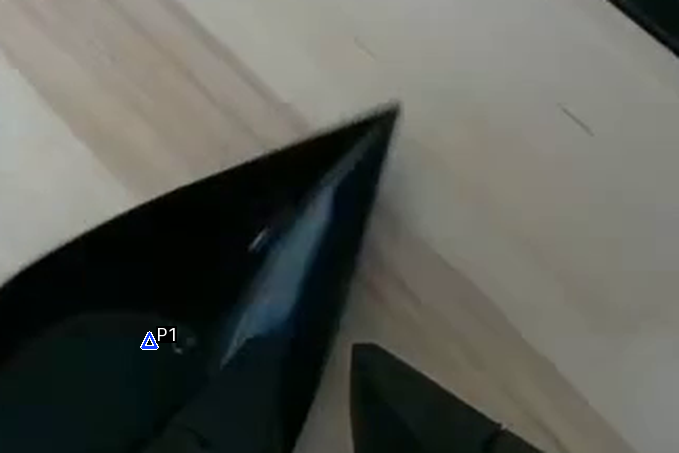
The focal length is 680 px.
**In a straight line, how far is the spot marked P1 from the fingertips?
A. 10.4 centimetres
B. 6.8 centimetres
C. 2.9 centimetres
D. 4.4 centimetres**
C.

